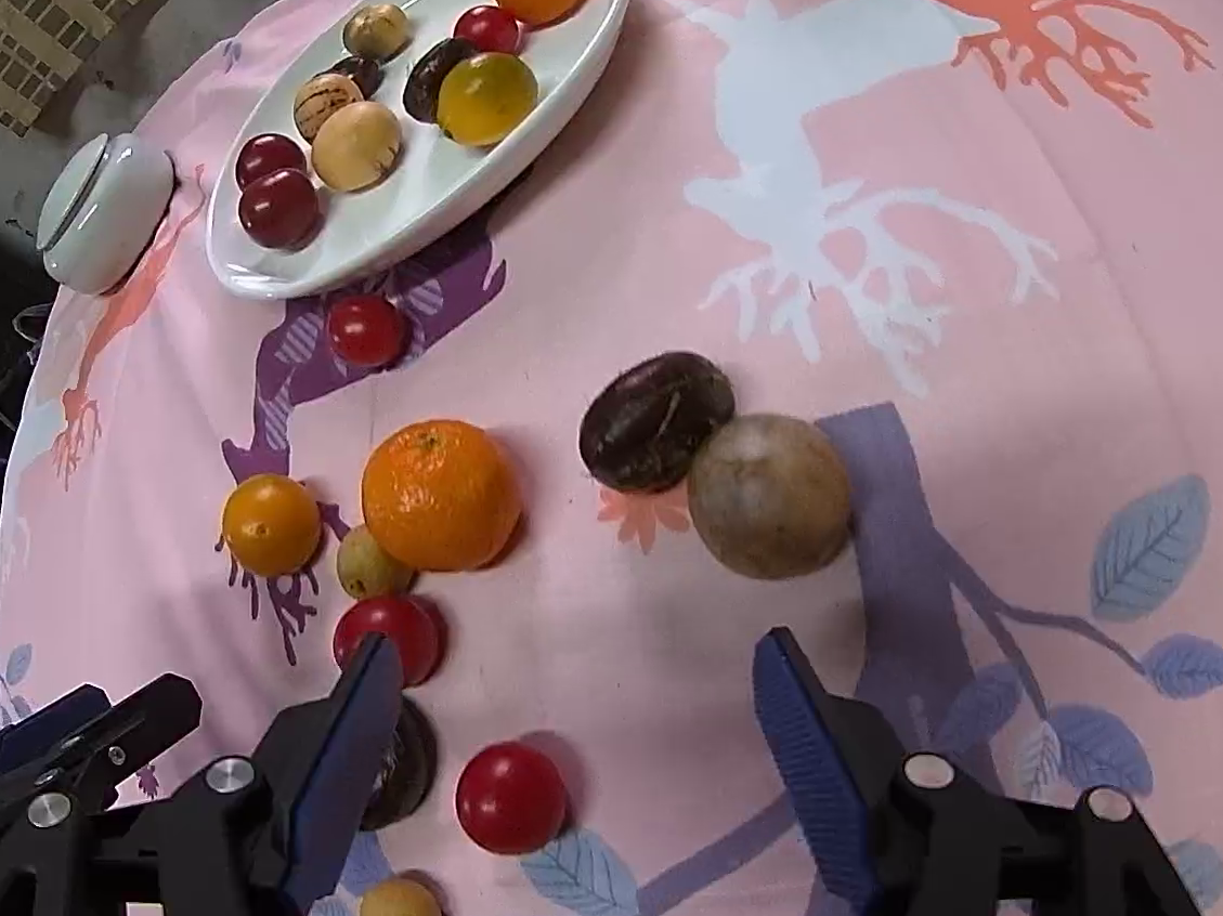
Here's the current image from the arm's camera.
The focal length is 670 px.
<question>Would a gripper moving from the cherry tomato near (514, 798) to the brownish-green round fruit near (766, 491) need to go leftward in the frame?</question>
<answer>No.</answer>
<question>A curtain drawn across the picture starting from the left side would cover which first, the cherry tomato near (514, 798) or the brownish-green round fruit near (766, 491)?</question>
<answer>The cherry tomato.</answer>
